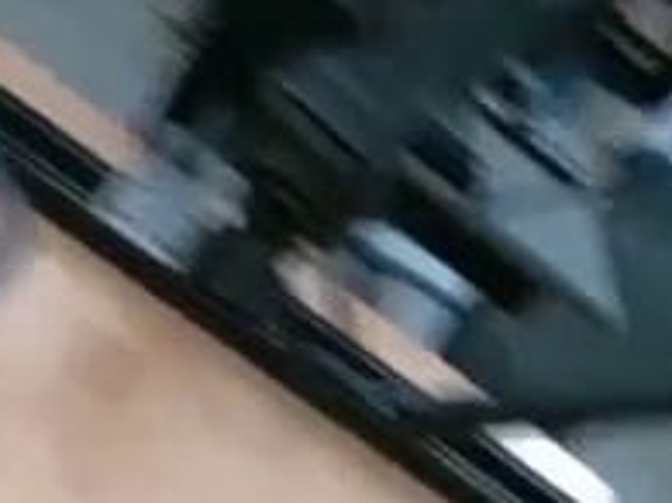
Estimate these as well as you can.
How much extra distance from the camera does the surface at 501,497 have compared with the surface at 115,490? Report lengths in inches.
by 8.2 inches
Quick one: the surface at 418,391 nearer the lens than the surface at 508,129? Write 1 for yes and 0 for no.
1
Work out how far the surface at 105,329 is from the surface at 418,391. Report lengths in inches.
About 8.3 inches apart.
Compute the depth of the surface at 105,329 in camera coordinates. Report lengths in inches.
It's roughly 23.1 inches from the lens.
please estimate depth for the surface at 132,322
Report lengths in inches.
24.0 inches.
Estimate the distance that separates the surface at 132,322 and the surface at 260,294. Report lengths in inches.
Roughly 3.6 inches.
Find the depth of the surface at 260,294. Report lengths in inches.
The depth is 26.4 inches.
